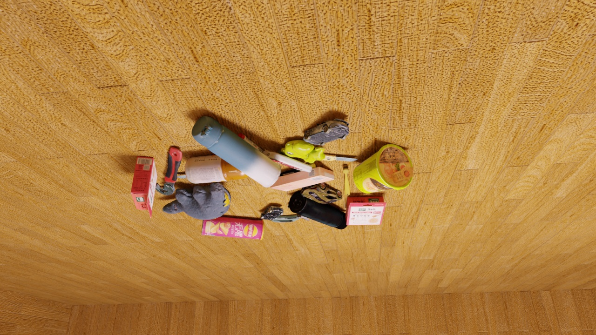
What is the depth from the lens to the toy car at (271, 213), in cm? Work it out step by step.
Edge pixels: (261, 213), (282, 213)
Physical span across the line of sight ≈ 7.0 cm
Span in pixels = 282 - 261 = 21 px
Focal length ≈ 430 px
Distance = focal length × physical span / span in pixels = 430 × 7.0 / 21 = 143.3 cm
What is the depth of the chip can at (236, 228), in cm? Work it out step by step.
Edge pixels: (202, 225), (263, 230)
Physical span across the line of sight ≈ 21.2 cm
Span in pixels = √((263 - 202)² + (230 - 225)²) = 61 px
Distance = focal length × physical span / span in pixels = 430 × 21.2 / 61 = 149.4 cm
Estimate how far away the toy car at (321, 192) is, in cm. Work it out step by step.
Edge pixels: (300, 191), (342, 198)
Physical span across the line of sight ≈ 12.5 cm
Span in pixels = √((342 - 300)² + (198 - 191)²) = 43 px
Distance = focal length × physical span / span in pixels = 430 × 12.5 / 43 = 125.0 cm
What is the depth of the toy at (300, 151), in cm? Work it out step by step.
Edge pixels: (285, 144), (324, 158)
Physical span across the line of sight ≈ 10.1 cm
Span in pixels = √((324 - 285)² + (158 - 144)²) = 41 px
Distance = focal length × physical span / span in pixels = 430 × 10.1 / 41 = 105.9 cm
